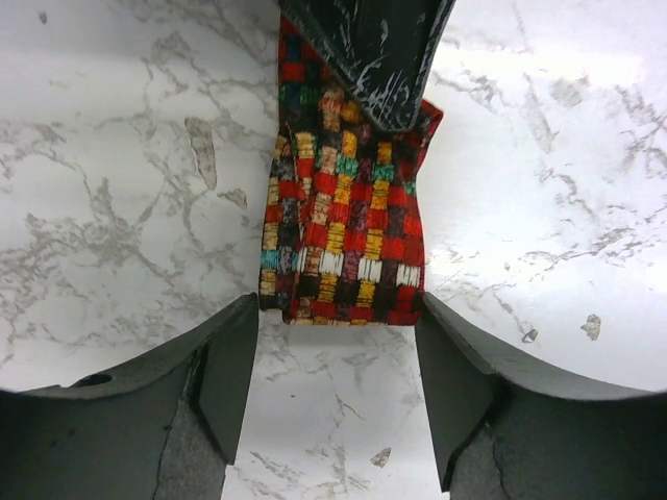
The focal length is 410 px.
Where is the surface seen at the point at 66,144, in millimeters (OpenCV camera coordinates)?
(-104, -41, 153)

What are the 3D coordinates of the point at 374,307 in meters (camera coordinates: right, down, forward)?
(0.011, 0.018, 0.128)

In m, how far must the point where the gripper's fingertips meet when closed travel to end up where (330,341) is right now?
0.03

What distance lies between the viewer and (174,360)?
8.6 cm

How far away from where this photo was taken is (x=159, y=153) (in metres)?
0.15

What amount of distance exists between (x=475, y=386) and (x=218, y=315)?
0.241 feet

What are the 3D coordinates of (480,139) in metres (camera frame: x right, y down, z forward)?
(0.052, -0.041, 0.149)

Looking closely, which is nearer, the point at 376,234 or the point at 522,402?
the point at 522,402

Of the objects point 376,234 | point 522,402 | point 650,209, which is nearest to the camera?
point 522,402

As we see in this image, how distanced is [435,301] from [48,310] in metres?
0.16

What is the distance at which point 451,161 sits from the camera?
15.1 centimetres

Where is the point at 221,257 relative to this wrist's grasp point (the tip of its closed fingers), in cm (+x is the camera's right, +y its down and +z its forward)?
(-4.5, -1.6, 1.2)

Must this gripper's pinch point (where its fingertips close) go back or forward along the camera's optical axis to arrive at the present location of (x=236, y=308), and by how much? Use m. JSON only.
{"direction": "back", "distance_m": 0.025}

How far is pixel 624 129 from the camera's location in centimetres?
14.7

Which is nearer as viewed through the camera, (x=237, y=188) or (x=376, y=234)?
(x=376, y=234)

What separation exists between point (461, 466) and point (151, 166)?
14.3 centimetres

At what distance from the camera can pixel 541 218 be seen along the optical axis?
0.15 meters

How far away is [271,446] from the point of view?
7.08 inches

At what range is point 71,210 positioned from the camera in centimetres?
15.9

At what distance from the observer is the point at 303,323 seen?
0.13m

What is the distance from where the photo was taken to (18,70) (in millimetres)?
148

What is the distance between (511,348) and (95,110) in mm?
160

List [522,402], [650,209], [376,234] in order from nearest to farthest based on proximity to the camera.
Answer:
[522,402] → [376,234] → [650,209]

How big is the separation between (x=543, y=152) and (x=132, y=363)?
14.8 cm

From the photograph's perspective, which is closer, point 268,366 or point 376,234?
point 376,234

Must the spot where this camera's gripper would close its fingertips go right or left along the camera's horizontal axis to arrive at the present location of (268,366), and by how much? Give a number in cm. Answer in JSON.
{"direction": "left", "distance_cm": 2.8}

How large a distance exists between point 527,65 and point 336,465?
179 millimetres
